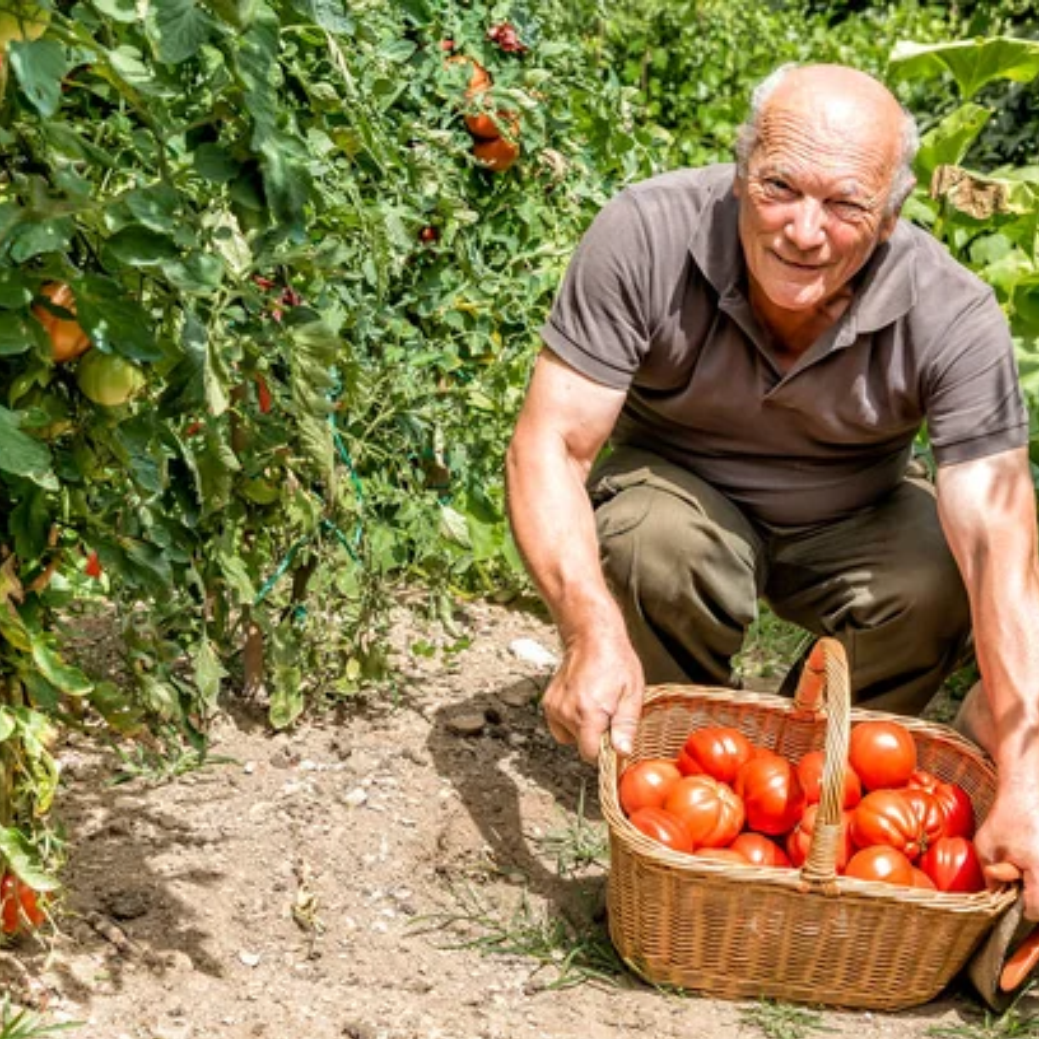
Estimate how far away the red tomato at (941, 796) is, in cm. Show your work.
Opposite edges: (920, 769), (969, 839)
True size ≈ 12.8 cm
Size in the image = sqrt((969 - 920)^2 + (839 - 769)^2) = 85 px
Focal length ≈ 1940 px
Depth = focal length * true size / size in the image = 1940 * 12.8 / 85 = 292.1 cm
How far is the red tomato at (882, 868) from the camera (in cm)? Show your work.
Opposite edges: (848, 862), (913, 870)
True size ≈ 9.2 cm
Size in the image = sqrt((913 - 848)^2 + (870 - 862)^2) = 65 px
Depth = focal length * true size / size in the image = 1940 * 9.2 / 65 = 274.6 cm
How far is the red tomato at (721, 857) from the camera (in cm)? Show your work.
Opposite edges: (692, 854), (747, 861)
True size ≈ 7.9 cm
Size in the image = sqrt((747 - 692)^2 + (861 - 854)^2) = 55 px
Depth = focal length * true size / size in the image = 1940 * 7.9 / 55 = 278.7 cm
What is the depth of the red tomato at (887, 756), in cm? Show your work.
Opposite edges: (882, 720), (882, 789)
True size ≈ 10.5 cm
Size in the image = 789 - 720 = 69 px
Depth = focal length * true size / size in the image = 1940 * 10.5 / 69 = 295.2 cm
